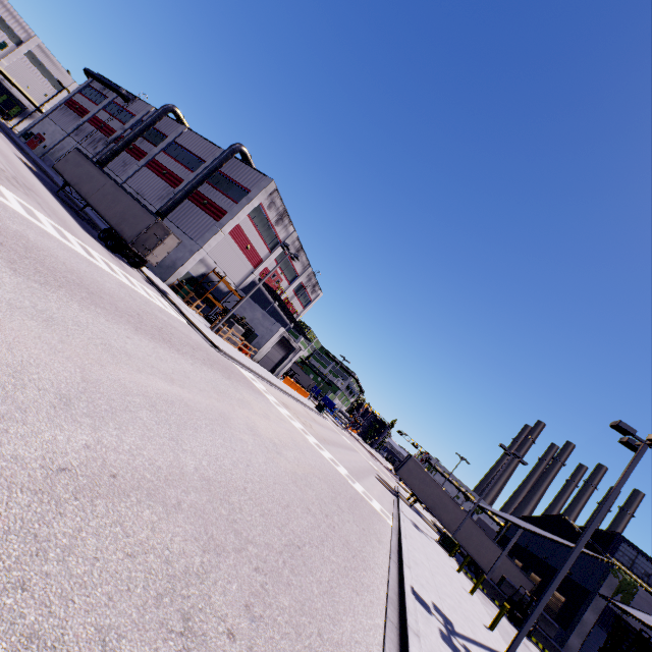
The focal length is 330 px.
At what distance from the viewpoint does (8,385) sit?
4254mm

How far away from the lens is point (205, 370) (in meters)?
14.3

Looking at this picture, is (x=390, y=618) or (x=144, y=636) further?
(x=390, y=618)

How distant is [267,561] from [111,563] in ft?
9.68

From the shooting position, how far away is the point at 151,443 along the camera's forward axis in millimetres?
5770

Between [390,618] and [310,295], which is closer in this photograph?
[390,618]

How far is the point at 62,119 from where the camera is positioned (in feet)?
152

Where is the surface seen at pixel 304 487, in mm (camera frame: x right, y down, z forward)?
(-733, 5402, 10906)

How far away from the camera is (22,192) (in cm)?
1612

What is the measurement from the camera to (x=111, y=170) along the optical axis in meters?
39.1

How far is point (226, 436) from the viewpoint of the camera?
9180mm

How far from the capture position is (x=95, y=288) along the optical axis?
452 inches

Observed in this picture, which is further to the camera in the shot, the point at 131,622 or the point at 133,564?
the point at 133,564

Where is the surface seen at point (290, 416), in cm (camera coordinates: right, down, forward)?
(-255, 655, 2369)

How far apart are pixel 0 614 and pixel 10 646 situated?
0.23 m

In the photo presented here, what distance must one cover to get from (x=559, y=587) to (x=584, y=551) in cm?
605

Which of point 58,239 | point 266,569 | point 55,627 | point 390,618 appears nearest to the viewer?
point 55,627

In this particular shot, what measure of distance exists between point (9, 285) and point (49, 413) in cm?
402

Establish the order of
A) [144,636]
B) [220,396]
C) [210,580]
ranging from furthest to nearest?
[220,396], [210,580], [144,636]

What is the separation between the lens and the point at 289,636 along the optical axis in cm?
440

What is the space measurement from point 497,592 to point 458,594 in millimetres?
13971

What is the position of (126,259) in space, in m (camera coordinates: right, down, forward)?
(-15.54, -5.21, 25.44)

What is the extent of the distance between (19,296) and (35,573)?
601cm
